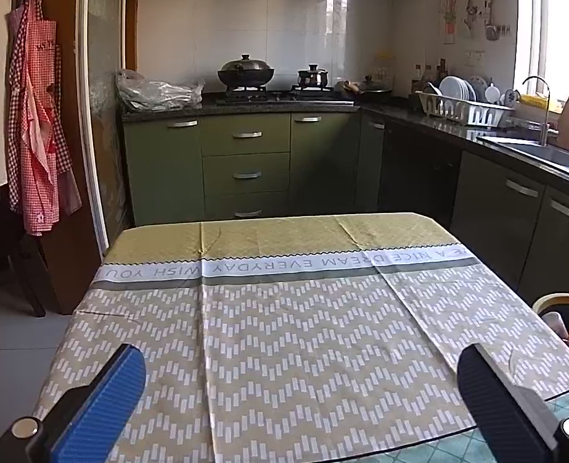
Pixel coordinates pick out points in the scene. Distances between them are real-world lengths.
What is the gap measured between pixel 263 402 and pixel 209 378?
0.199 feet

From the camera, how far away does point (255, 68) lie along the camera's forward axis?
77.37 inches

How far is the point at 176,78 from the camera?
2191 mm

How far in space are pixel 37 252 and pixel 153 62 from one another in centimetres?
134.1

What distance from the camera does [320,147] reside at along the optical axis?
205.1 cm

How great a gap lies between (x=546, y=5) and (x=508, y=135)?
2.649 feet

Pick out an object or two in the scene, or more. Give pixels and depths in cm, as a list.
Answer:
- table [280, 333]: 40.8 cm

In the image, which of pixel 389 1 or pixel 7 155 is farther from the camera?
pixel 389 1

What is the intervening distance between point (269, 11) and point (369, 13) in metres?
0.707

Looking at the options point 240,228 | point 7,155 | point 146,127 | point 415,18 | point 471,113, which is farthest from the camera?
point 415,18

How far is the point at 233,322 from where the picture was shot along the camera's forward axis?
42.3 centimetres

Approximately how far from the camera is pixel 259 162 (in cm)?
201.0

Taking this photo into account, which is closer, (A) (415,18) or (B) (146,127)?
(B) (146,127)

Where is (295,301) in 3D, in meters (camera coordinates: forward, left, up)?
(0.462, -0.013, -0.086)

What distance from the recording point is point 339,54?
7.753ft

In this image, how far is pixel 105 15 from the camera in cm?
139.4

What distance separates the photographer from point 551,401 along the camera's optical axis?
281 millimetres

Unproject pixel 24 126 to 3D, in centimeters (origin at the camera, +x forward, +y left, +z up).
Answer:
(105.6, 90.7, 37.1)
